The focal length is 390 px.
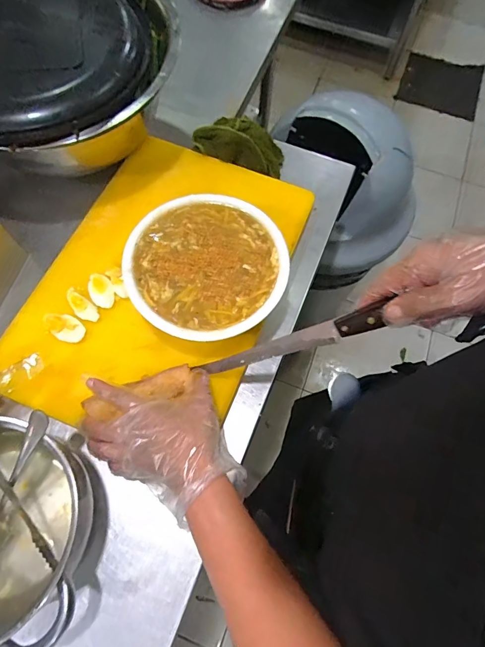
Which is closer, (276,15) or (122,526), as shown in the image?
(122,526)

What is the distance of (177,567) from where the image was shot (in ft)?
1.406

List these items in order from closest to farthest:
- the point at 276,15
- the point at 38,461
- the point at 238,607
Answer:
the point at 238,607
the point at 38,461
the point at 276,15

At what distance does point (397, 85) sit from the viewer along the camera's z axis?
2.296m

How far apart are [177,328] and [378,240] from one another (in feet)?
2.049

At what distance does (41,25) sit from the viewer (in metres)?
0.491

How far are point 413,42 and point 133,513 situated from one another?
8.717ft

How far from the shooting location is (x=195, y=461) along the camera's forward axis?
1.174ft

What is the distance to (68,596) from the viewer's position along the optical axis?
353 mm

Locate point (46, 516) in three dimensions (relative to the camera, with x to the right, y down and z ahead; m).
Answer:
(-0.219, 0.216, 0.433)

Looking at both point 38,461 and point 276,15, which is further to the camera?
point 276,15

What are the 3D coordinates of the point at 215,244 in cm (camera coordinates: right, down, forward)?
(-3.5, -10.1, 49.5)

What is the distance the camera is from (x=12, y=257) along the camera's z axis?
57.1 centimetres

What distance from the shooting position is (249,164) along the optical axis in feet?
2.062

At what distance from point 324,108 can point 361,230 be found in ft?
0.880

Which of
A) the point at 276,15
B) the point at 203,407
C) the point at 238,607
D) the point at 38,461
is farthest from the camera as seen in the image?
the point at 276,15

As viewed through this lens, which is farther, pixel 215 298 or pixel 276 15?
pixel 276 15

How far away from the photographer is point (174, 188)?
0.608 meters

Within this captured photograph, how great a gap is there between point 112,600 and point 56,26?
0.688 meters

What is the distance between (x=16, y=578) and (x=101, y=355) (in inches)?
9.90

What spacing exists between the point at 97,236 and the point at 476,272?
0.489 metres

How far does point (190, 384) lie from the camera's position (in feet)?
1.501

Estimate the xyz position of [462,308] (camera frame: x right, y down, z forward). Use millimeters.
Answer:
(160, -11, 282)
